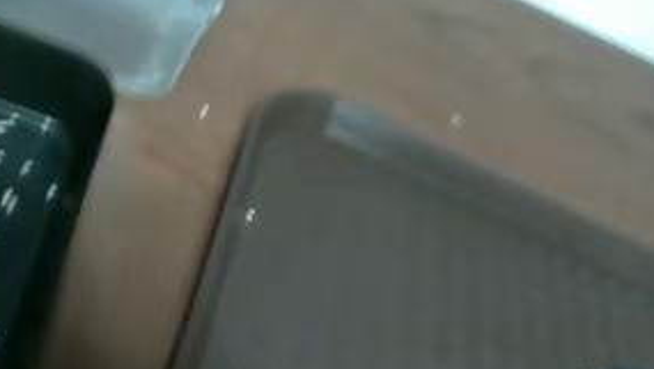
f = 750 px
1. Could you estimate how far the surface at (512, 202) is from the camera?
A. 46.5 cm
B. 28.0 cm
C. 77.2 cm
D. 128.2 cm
A.
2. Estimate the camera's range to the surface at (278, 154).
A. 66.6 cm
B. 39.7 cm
B.
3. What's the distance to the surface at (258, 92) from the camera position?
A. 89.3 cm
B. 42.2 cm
B.
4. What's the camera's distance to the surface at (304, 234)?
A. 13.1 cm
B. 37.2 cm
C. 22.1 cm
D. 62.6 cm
B.
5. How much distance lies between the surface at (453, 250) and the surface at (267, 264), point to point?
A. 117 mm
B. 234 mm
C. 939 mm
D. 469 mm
A.
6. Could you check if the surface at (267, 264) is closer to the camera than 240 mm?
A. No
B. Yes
A.
